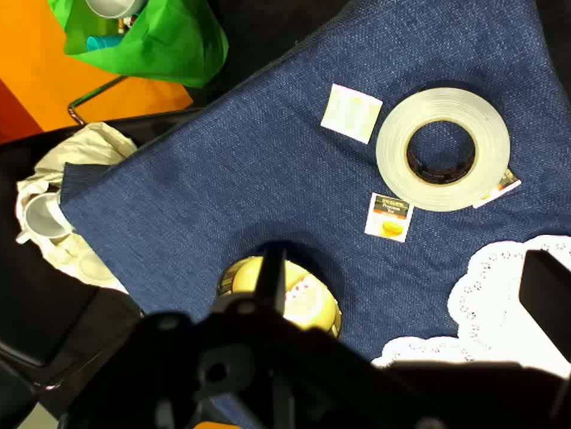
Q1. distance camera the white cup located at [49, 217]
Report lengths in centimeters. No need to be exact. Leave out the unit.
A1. 90

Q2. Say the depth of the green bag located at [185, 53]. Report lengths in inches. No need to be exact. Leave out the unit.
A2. 47

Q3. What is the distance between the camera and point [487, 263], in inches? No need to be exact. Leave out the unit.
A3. 22

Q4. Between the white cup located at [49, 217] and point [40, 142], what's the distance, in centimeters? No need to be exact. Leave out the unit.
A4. 18

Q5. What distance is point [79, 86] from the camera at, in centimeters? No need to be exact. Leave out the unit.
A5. 151

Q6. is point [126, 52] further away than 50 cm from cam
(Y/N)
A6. Y

